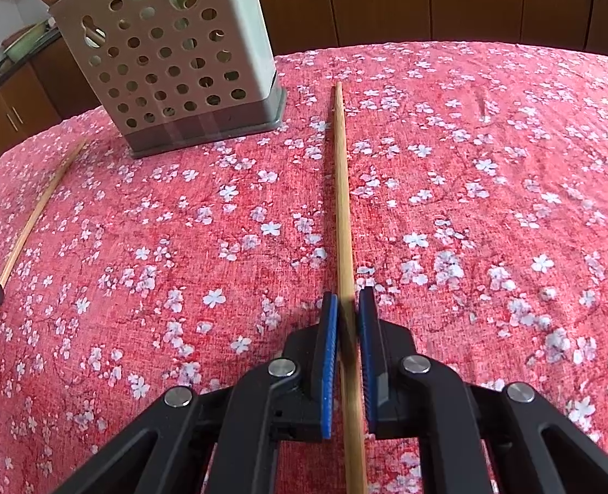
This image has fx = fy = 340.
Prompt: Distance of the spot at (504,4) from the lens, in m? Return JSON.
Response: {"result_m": 0.906}

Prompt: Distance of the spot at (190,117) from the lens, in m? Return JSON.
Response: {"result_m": 0.214}

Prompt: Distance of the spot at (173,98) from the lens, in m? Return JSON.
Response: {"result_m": 0.202}

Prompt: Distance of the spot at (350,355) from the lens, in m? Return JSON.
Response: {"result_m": 0.115}

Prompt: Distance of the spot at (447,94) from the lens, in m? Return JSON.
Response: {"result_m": 0.206}

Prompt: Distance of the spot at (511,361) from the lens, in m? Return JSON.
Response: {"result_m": 0.103}

